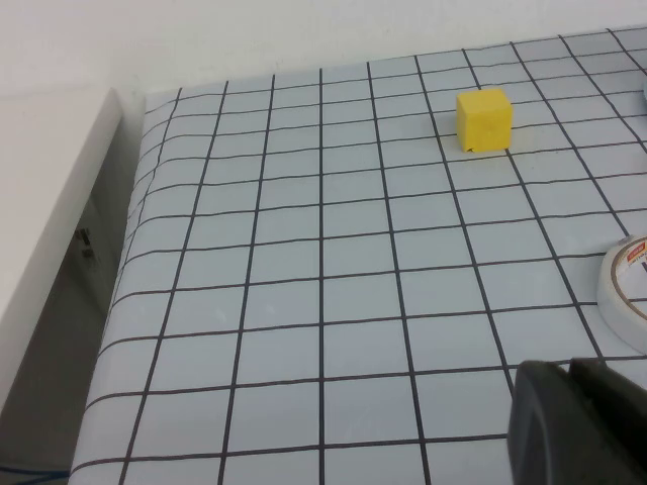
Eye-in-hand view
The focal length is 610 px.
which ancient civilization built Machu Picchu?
the Inca
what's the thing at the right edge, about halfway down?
a roll of tape
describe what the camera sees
A white surface with a black grid holds a yellow cube and a roll of pale tape, with part of a dark gripper at the bottom right.
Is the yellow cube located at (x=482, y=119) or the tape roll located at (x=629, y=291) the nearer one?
tape roll
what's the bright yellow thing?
a small cube
